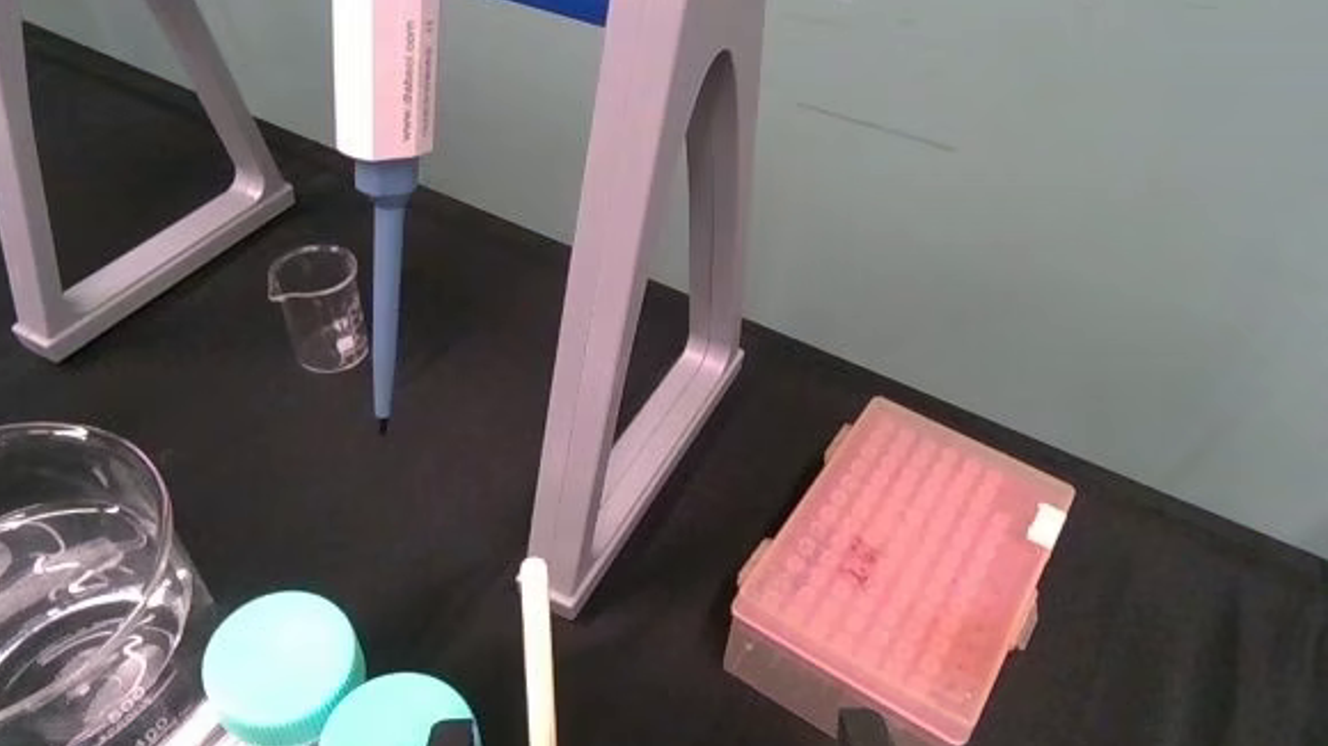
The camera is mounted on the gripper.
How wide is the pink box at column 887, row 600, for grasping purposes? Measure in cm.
8.2 cm, roughly.
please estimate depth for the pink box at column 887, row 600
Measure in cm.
The camera is 30.3 cm from the pink box at column 887, row 600.
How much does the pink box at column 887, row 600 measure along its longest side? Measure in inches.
Estimated 4.9 in.
